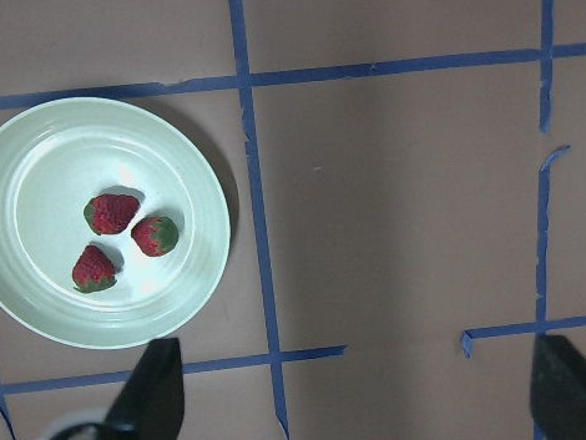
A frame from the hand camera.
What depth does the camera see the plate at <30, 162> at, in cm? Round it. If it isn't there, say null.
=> 44
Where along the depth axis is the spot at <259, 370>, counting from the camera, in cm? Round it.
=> 51
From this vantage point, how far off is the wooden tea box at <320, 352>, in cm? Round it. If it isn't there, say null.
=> null
